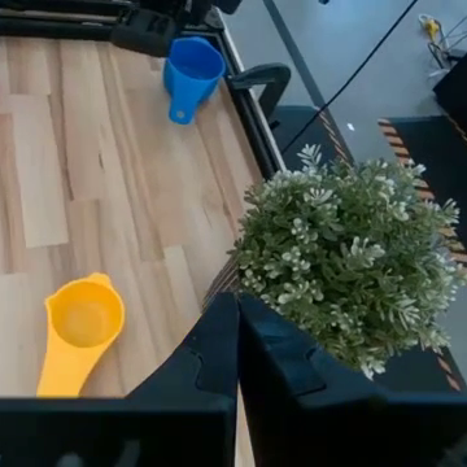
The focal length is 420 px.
Query: If the end effector travels 10 cm straight along where it's pointed, does it stop short of the yellow cup? Reply YES or NO.
Result: YES
Query: Lateral offset direction of the yellow cup relative to the TCP: left or right? Reply in plain English.
Result: Going by the photo, left.
